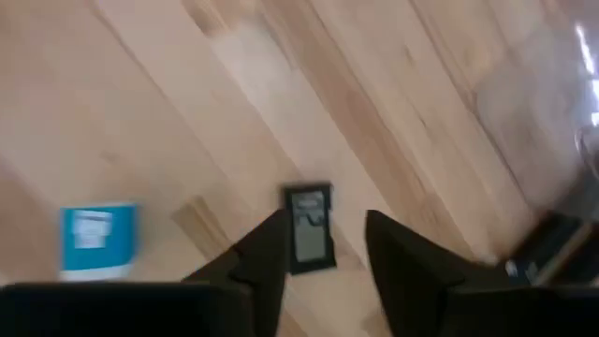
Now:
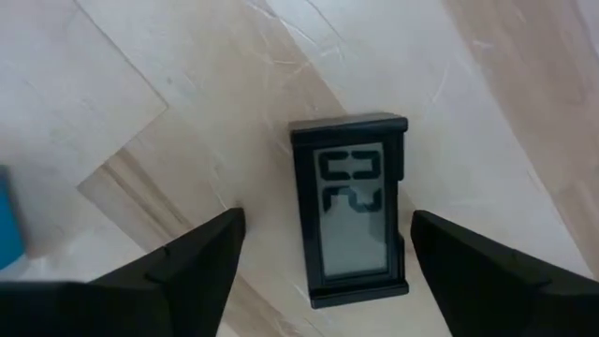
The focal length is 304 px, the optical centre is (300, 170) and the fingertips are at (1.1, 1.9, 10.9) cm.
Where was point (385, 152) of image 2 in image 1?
[323, 196]
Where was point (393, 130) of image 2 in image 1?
[324, 186]
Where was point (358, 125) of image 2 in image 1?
[310, 184]
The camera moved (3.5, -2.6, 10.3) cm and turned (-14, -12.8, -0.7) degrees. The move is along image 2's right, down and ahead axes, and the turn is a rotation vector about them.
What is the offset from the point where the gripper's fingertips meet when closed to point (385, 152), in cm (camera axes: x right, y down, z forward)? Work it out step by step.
In image 1: (323, 196)
Lens distortion: small
Without the rotation = (323, 196) rotated by (14, 12.8, 0.7) degrees = (395, 121)
Disparity in y = 121 - 152 = -31 px
Pixels from centre = 121 - 170 = -49 px
Depth = (focal length * move down - pixels from centre * move ahead) / disparity = (304 * (-2.6) - (-49) * 10.3) / (-31) = (-790.4 - (-504.7)) / (-31) = -285.7 / (-31) = 9.2 cm
Right of the camera = (x - centre x) * depth / focal length = (385 - 300) * 9.2 / 304 = 2.6 cm
Down from the camera = (y - centre y) * depth / focal length = (152 - 170) * 9.2 / 304 = -0.5 cm
Offset = (right, down, depth) - fingertips = (2.6, -0.5, 9.2) - (1.1, 1.9, 10.9) = (1.5, -2.4, -1.7) cm
Between the fingers? no
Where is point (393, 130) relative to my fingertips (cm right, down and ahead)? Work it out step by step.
In image 1: (324, 186)
Lens distortion: small
Without the rotation = (324, 186) rotated by (14, 12.8, 0.7) degrees = (396, 110)
Disparity in y = 110 - 130 = -20 px
Pixels from centre = 110 - 170 = -60 px
Depth = (focal length * move down - pixels from centre * move ahead) / disparity = (304 * (-2.6) - (-60) * 10.3) / (-20) = (-790.4 - (-618)) / (-20) = -172.4 / (-20) = 8.6 cm
Right of the camera = (x - centre x) * depth / focal length = (393 - 300) * 8.6 / 304 = 2.6 cm
Down from the camera = (y - centre y) * depth / focal length = (130 - 170) * 8.6 / 304 = -1.1 cm
Offset = (right, down, depth) - fingertips = (2.6, -1.1, 8.6) - (1.1, 1.9, 10.9) = (1.5, -3.0, -2.3) cm
Between the fingers? no
